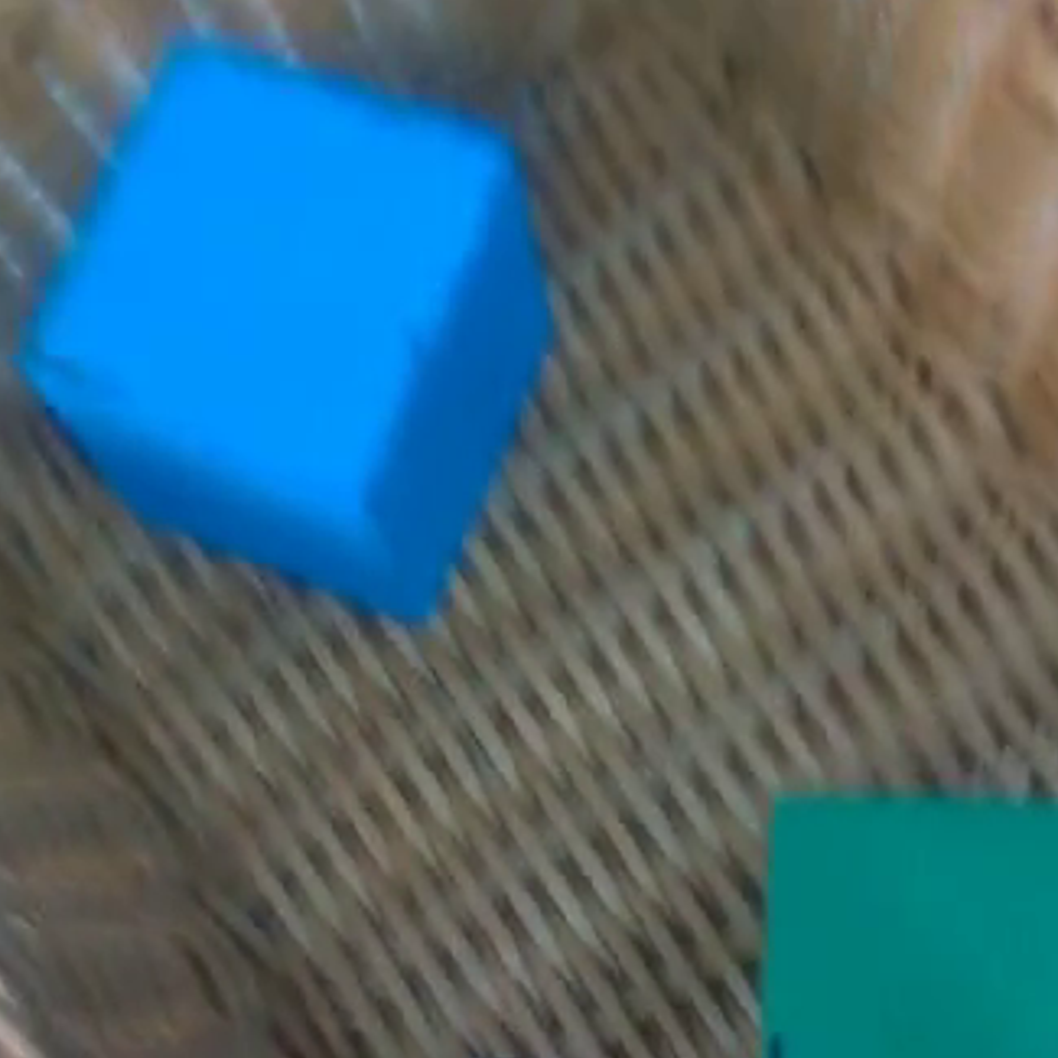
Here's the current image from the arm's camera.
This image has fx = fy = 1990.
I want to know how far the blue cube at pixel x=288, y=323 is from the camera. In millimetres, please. 250 mm
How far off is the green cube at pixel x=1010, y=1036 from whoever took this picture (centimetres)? 21 cm
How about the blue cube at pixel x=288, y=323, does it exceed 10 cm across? No
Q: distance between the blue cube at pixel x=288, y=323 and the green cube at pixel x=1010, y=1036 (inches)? 5 in
